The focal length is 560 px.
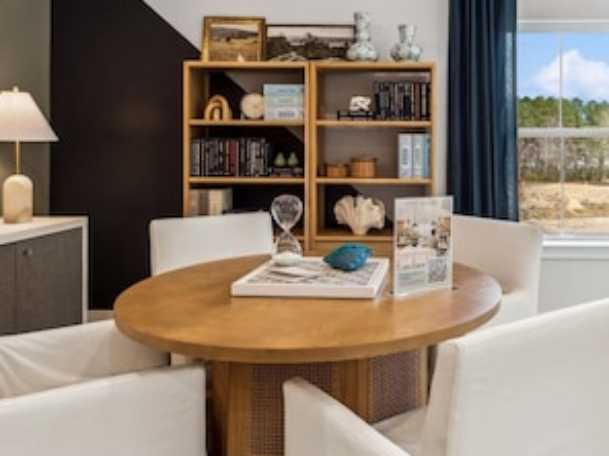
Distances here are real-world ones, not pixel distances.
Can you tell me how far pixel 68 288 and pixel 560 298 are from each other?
2.82 m

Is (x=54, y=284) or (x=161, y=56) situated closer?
(x=54, y=284)

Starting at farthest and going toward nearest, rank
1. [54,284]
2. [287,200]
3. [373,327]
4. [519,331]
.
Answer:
[54,284]
[287,200]
[373,327]
[519,331]

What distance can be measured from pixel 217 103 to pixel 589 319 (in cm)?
287

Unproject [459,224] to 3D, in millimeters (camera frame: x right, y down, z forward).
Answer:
(697, -14, 2402)

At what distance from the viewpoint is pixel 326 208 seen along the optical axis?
3.59 m

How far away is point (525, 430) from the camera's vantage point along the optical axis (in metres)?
0.89

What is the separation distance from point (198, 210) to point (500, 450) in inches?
110

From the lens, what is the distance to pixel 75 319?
328cm

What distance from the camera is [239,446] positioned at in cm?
147

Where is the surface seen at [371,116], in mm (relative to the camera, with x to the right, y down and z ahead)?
(411, -667, 3264)

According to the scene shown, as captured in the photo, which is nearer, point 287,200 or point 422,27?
point 287,200

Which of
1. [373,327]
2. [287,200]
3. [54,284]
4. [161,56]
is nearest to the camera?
[373,327]

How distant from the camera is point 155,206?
381 cm

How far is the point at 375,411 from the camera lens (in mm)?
1442

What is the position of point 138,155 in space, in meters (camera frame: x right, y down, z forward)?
(-1.00, -0.48, 3.80)

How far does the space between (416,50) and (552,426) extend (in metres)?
2.70

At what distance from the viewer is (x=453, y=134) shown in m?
3.30

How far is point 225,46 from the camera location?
3561mm

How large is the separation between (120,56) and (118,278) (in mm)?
1404

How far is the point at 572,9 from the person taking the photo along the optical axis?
320cm

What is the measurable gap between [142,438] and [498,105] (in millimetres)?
2687

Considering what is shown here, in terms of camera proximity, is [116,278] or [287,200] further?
[116,278]
